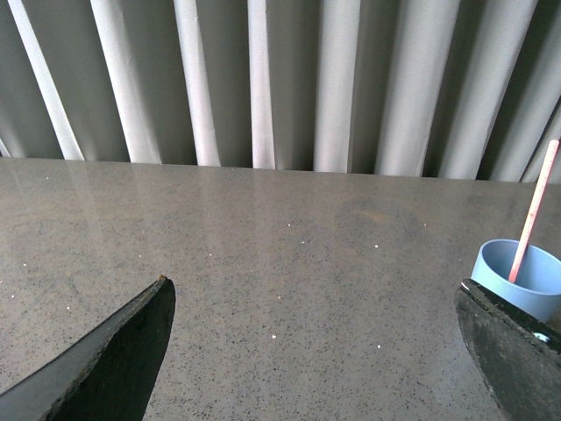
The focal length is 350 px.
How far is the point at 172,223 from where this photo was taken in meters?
0.570

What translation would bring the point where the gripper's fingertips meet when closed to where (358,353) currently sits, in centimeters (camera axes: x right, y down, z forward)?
(7.3, 12.2, 26.0)

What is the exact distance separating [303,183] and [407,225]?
0.223 m

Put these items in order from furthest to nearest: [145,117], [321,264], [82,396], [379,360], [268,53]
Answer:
[145,117], [268,53], [321,264], [379,360], [82,396]

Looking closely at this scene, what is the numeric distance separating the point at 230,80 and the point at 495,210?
538mm

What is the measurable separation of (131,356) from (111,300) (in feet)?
1.283

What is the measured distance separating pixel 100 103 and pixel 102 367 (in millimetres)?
781

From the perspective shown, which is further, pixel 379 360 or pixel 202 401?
pixel 379 360

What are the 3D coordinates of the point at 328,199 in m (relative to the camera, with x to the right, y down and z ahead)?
(0.089, -0.029, 0.649)

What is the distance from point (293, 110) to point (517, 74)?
404mm

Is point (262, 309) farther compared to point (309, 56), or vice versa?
point (309, 56)

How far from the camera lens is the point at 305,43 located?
60.5 centimetres

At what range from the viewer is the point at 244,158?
0.761 meters

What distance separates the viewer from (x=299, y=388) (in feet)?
1.074

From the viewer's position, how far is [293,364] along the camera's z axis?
0.348m

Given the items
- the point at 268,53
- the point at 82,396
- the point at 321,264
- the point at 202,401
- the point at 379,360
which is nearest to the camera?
the point at 82,396

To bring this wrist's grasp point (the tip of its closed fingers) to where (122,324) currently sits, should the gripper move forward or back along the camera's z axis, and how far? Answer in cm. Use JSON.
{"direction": "back", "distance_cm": 2.5}

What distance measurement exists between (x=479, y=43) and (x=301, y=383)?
600 mm

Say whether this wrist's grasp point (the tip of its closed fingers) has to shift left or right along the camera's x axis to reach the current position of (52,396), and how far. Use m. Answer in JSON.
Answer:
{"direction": "left", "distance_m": 0.048}

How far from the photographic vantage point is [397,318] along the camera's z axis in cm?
40.2

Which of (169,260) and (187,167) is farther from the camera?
(187,167)

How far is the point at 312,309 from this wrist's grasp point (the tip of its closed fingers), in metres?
0.324

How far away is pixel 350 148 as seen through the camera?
2.306 feet

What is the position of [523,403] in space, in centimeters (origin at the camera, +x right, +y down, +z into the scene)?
(5.3, 4.1, 7.6)

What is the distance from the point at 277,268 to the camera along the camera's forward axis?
0.474 metres

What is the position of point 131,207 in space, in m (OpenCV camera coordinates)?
(-0.262, -0.013, 0.614)

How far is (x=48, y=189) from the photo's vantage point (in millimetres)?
671
